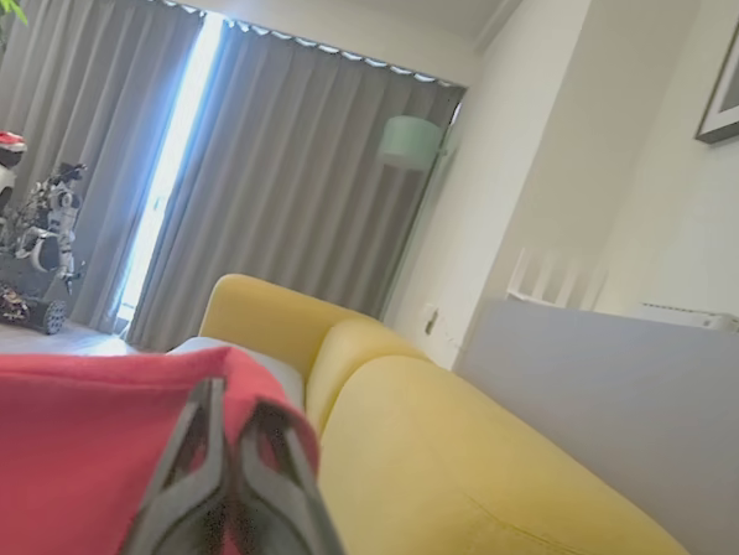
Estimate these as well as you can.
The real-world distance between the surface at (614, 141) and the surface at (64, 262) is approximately 273 cm.
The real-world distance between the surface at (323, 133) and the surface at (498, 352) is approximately 250 cm.
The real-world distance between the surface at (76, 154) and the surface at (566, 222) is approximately 296 cm.
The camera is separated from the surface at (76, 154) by 360 cm.
